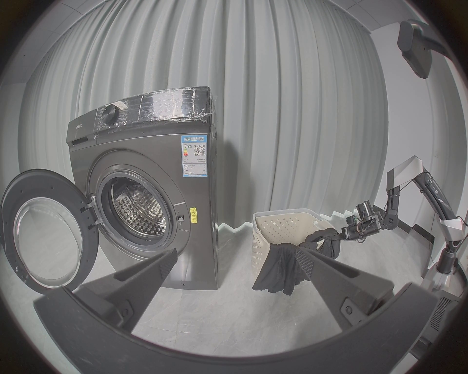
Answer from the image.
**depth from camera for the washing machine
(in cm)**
The depth is 29 cm.

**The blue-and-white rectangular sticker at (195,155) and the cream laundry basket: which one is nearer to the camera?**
The blue-and-white rectangular sticker, I think.

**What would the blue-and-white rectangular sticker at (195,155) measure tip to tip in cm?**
I make the blue-and-white rectangular sticker at (195,155) about 11 cm.

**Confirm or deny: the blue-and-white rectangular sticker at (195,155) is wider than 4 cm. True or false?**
True.

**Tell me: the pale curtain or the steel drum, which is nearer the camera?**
That's the steel drum.

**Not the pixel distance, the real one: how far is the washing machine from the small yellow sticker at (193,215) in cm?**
It comes to 24 cm.

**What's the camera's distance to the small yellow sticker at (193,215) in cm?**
Around 37 cm.

